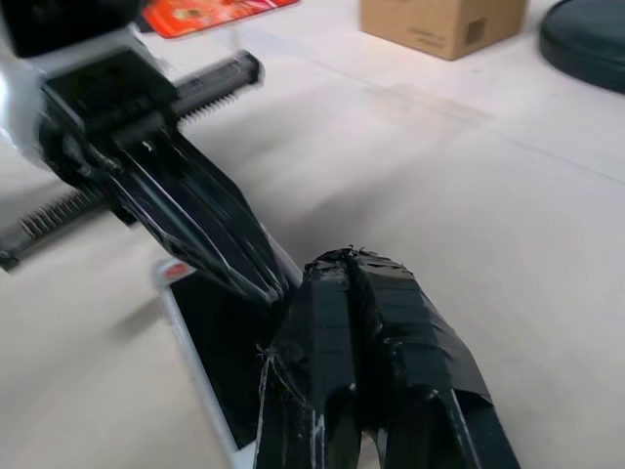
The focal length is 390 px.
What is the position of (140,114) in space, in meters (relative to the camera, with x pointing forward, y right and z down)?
(0.126, -0.055, -0.040)

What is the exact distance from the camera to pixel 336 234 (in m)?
0.200

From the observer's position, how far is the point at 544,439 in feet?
0.397

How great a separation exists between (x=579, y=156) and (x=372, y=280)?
218 millimetres

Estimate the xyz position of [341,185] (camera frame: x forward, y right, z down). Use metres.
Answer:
(0.229, 0.019, -0.030)

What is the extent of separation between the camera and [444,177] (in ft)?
0.736

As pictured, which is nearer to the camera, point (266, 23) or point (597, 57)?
point (597, 57)

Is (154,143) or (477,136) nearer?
(154,143)

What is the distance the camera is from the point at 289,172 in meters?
0.243

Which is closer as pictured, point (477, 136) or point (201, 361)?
point (201, 361)

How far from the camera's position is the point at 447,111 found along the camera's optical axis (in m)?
0.280

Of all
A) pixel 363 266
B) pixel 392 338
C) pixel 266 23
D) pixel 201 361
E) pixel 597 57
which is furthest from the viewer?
pixel 266 23

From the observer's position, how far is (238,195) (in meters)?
0.128

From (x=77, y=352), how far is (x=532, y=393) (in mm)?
181

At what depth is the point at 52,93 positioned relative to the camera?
11.8 centimetres

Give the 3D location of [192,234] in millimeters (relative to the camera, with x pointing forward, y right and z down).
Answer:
(116, -35, 0)

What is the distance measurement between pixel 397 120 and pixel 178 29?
1.120ft

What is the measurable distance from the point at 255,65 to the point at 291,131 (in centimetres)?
9.7

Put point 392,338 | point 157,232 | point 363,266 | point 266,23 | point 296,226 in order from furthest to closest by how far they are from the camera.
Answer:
point 266,23
point 296,226
point 157,232
point 363,266
point 392,338

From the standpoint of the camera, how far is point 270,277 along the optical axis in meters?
0.115

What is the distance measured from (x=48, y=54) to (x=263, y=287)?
0.342 ft

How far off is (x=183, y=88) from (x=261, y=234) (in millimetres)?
79

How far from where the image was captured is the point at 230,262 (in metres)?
0.113
